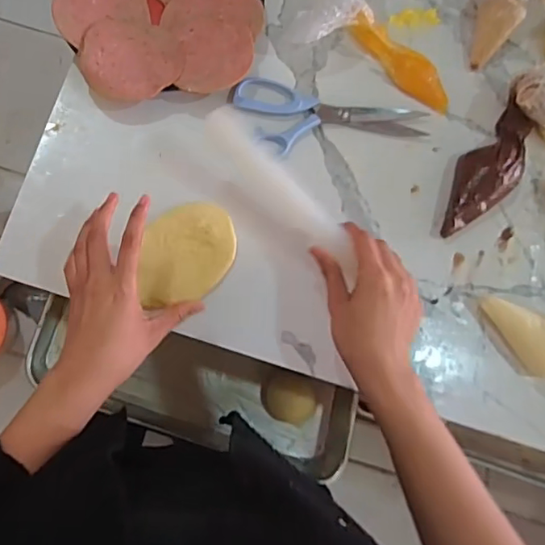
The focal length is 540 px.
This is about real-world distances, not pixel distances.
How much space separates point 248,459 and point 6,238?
0.993 ft

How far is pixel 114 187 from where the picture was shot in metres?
0.514

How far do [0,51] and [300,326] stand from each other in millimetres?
1197

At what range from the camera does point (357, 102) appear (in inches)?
22.31

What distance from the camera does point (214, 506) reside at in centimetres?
30.8

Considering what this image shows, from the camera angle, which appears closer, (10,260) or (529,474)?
(10,260)

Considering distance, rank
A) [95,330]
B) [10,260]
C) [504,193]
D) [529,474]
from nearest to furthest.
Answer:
[95,330] → [10,260] → [504,193] → [529,474]

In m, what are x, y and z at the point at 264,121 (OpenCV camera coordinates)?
(-0.008, -0.156, 0.542)

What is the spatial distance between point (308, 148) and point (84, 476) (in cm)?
37.3

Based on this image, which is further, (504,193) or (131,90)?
(504,193)

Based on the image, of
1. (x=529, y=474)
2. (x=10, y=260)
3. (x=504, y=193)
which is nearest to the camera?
(x=10, y=260)

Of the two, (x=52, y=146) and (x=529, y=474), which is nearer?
(x=52, y=146)

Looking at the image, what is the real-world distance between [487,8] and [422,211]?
23.8 cm

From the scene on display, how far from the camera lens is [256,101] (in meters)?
0.536

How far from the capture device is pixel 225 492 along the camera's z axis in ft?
1.050

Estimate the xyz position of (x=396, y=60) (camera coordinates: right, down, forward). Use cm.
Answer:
(12.9, -22.7, 57.5)

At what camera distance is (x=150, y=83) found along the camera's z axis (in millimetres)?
499

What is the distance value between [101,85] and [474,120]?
15.42 inches

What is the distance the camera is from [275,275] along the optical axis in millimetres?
535

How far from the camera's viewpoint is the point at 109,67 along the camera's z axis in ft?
1.622

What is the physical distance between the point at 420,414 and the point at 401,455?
0.110 feet

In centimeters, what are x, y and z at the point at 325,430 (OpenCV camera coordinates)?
(5.7, 19.2, 77.2)

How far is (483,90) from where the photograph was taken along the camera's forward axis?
60.8cm
